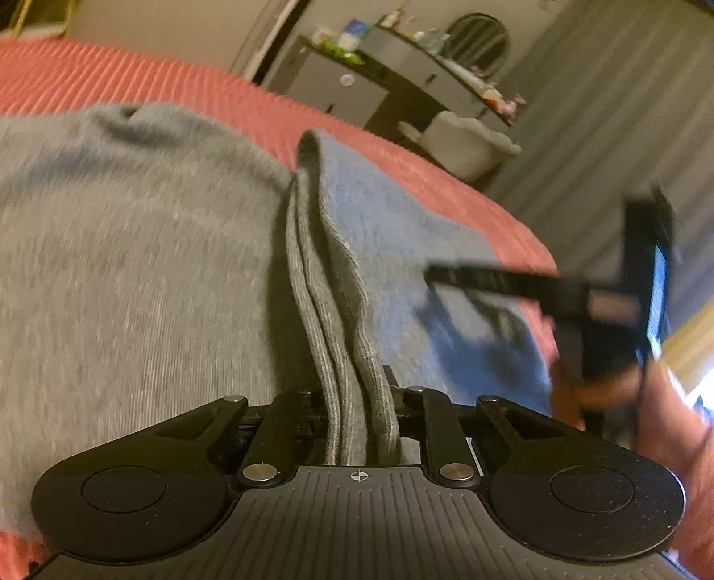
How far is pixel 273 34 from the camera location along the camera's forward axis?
109.3 centimetres

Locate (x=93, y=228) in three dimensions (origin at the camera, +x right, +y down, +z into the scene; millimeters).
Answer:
(-130, -33, 126)

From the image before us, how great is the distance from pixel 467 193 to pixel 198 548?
75.0 centimetres

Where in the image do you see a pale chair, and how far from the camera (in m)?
(469, 142), 1.368 m

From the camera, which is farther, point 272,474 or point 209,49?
point 209,49

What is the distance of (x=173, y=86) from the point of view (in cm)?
29.2

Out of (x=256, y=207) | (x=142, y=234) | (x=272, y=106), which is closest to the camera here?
(x=142, y=234)

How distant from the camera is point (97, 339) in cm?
10.4

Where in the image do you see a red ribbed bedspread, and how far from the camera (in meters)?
(111, 75), 0.239 meters

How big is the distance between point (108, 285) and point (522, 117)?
2185 millimetres

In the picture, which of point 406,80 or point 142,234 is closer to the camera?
point 142,234

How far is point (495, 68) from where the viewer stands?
1.686 m

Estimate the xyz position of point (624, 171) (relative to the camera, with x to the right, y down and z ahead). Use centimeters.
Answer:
(131.5, -60.7, 116.0)

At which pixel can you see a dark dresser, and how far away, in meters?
(379,84), 1.289 meters

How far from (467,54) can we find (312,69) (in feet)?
3.618

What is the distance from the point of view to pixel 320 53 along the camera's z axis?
3.588 ft

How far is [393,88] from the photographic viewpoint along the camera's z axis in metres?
1.371

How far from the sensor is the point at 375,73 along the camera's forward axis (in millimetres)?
1324

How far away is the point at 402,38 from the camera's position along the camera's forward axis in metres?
1.174

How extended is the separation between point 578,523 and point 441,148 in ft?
5.286
